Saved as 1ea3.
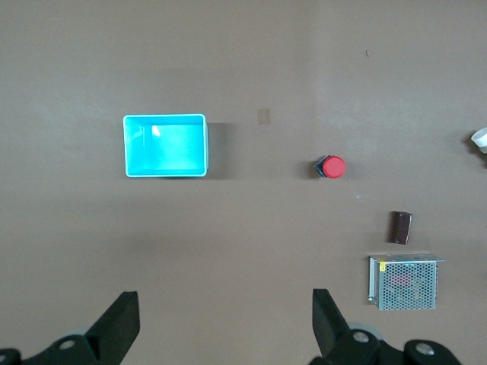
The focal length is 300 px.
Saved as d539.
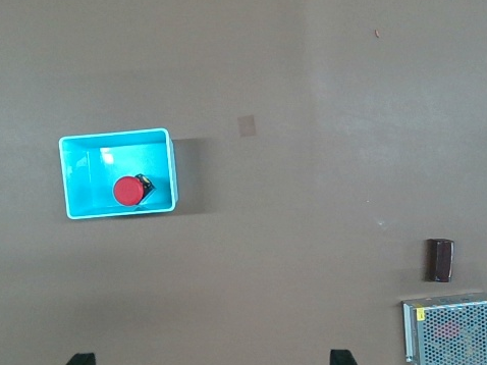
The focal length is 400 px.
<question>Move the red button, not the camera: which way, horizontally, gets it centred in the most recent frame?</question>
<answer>Right.</answer>
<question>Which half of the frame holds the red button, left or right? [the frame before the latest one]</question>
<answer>Right.</answer>
